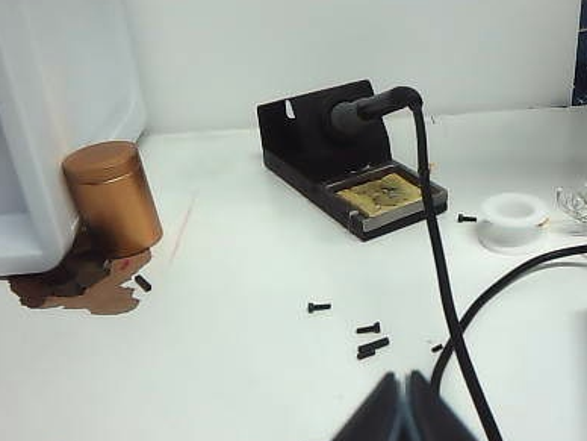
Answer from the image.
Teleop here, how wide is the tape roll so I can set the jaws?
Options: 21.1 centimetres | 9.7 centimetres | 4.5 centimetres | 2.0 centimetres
4.5 centimetres
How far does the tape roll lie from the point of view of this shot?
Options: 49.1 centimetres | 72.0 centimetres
49.1 centimetres
